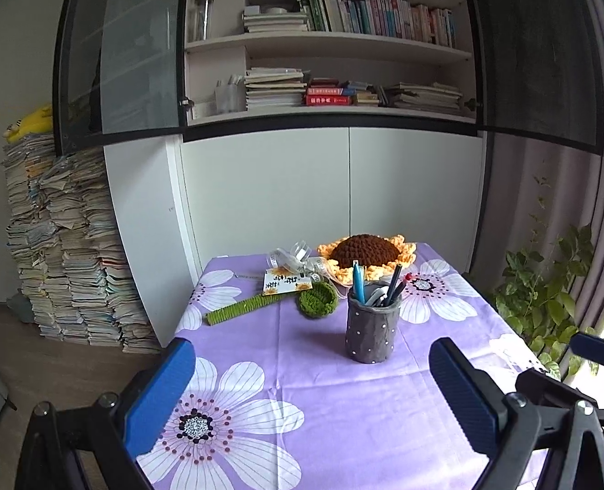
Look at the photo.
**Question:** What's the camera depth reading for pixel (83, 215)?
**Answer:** The camera is 83.9 centimetres from pixel (83, 215).

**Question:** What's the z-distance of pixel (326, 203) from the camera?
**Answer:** Roughly 88.9 centimetres.

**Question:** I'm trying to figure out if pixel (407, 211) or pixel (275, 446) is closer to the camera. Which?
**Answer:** It looks like pixel (275, 446) is nearer.

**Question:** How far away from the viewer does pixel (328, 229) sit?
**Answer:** Approximately 92.5 centimetres.

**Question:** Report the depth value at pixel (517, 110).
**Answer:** I'd estimate 63.2 centimetres.

